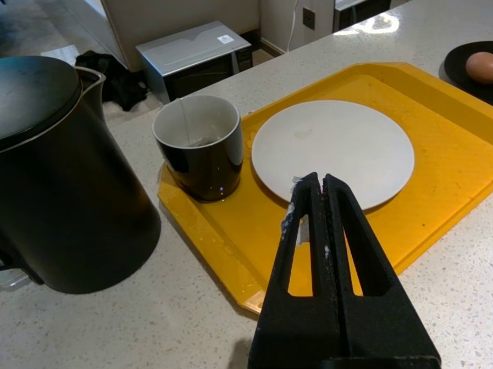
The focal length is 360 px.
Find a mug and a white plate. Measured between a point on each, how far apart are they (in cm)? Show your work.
Mug: at (198, 133), depth ≈ 42.5 cm
White plate: at (327, 136), depth ≈ 49.0 cm
Gap across the image ≈ 16.2 cm
Depth gap = 49.0 − 42.5 = 6.5 cm
Distance = √(gap across the image² + depth gap²) = √(16.2² + 6.5²) = 17.5 cm
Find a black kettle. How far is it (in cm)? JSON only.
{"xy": [37, 179], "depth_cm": 25.1}
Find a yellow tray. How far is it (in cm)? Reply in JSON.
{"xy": [469, 151], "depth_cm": 48.3}
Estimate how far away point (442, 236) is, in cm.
39.4
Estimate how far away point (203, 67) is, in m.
1.721
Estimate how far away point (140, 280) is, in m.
0.350
